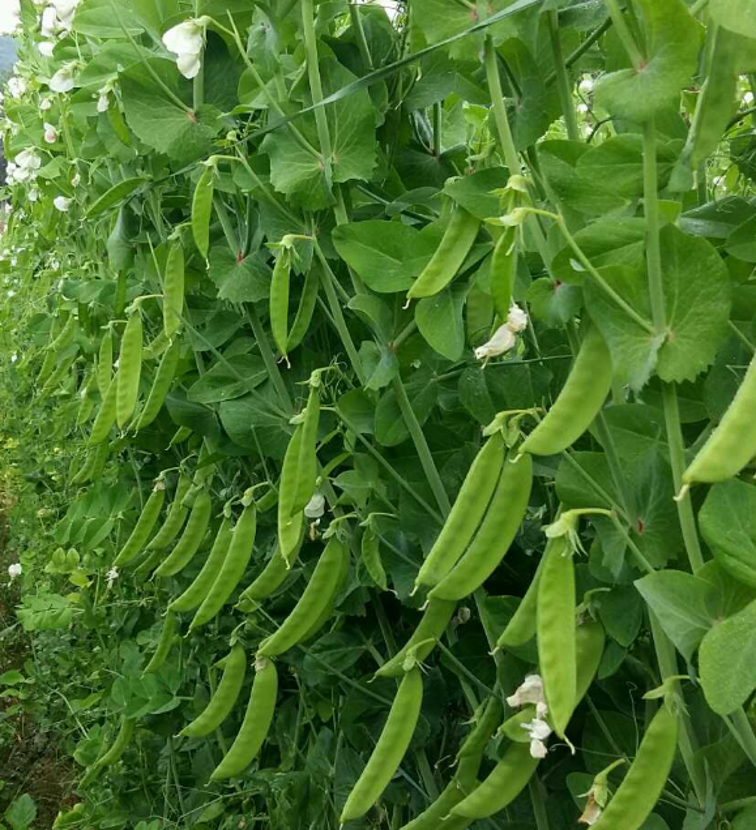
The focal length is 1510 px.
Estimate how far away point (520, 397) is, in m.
0.72
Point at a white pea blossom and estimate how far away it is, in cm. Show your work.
Location: (187, 45)
Endpoints: (184, 76), (189, 18)
Apparent size = √((189 - 184)² + (76 - 18)²) = 58 px
Physical size ≈ 3.0 cm
Depth = focal length × physical size / apparent size = 1510 × 3.0 / 58 = 78.1 cm
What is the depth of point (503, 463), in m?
0.64
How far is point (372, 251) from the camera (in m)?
0.73
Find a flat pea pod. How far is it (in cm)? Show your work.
Location: (558, 633)
Endpoints: (558, 539), (560, 735)
Apparent size = √((560 - 558)² + (735 - 539)²) = 196 px
Physical size ≈ 7.9 cm
Depth = focal length × physical size / apparent size = 1510 × 7.9 / 196 = 60.9 cm
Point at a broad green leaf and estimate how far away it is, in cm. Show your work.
Location: (679, 606)
Endpoints: (658, 570), (700, 641)
Apparent size = √((700 - 658)² + (641 - 570)²) = 82 px
Physical size ≈ 3.3 cm
Depth = focal length × physical size / apparent size = 1510 × 3.3 / 82 = 60.8 cm
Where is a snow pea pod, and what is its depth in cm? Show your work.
Location: (388, 748)
Endpoints: (342, 824), (419, 670)
Apparent size = √((419 - 342)² + (824 - 670)²) = 172 px
Physical size ≈ 8.3 cm
Depth = focal length × physical size / apparent size = 1510 × 8.3 / 172 = 72.9 cm
